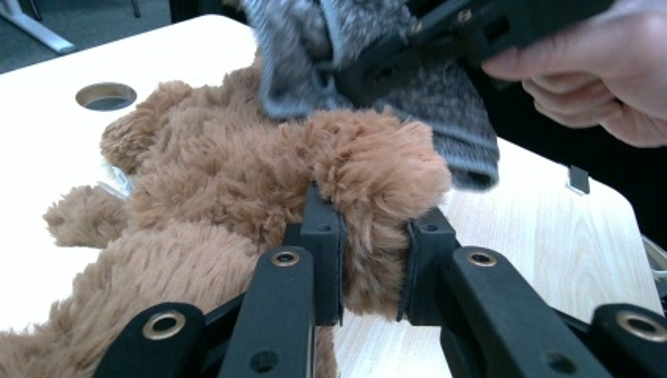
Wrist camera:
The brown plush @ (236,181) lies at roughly 12.2 centimeters from the camera.
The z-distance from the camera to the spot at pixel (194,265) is 9.5 centimeters.
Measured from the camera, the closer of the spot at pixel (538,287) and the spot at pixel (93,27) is the spot at pixel (538,287).
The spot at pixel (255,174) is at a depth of 11.9 centimeters.
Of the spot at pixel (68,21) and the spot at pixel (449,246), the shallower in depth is the spot at pixel (449,246).
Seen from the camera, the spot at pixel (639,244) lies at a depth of 34.1 centimeters.
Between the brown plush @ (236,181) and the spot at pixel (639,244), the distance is 41.0 centimeters.
